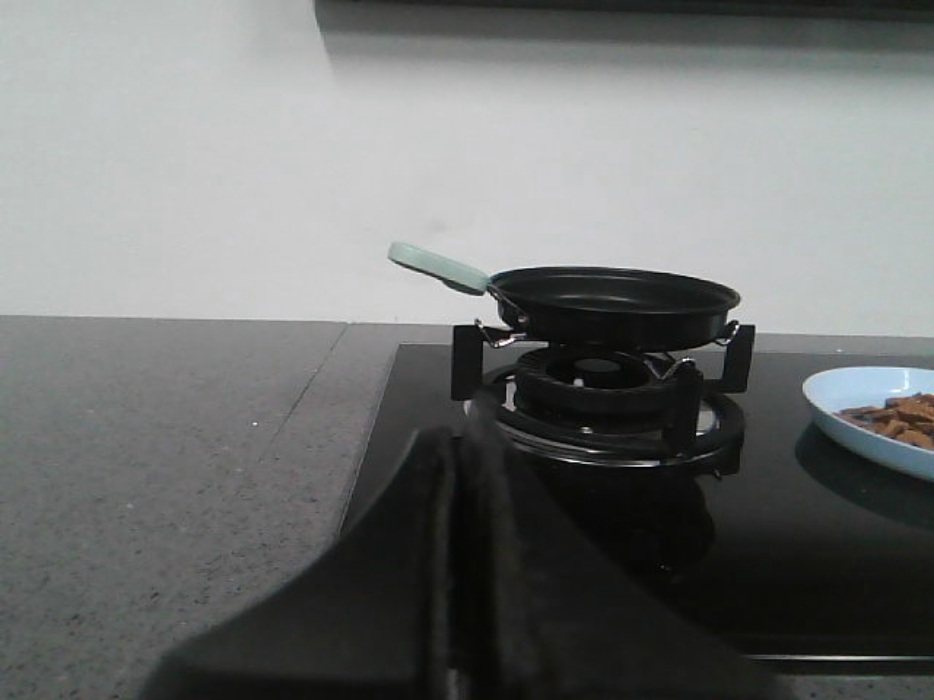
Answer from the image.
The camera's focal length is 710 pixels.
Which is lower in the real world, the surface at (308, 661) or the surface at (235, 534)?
surface at (235, 534)
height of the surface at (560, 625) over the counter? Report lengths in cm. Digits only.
13.8
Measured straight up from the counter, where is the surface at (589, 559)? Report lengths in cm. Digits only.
13.4
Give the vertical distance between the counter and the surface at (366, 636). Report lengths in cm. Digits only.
14.0
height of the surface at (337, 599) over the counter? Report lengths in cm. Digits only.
13.8
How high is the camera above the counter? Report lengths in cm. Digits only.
17.9
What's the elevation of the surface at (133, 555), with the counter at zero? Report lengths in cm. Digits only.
0.0
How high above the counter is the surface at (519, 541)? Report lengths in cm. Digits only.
13.5
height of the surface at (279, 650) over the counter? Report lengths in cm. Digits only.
14.1
